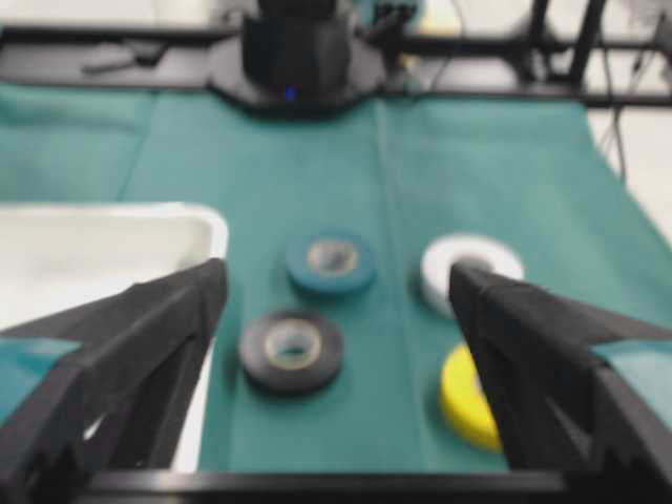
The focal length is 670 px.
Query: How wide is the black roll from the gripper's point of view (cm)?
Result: about 7.0 cm
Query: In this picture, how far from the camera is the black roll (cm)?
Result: about 45.0 cm
